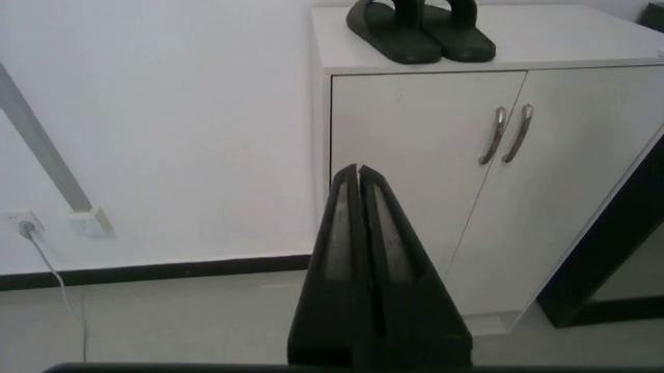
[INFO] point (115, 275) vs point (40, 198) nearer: point (40, 198)
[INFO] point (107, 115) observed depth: 64 cm
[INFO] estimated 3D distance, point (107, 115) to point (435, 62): 61 cm
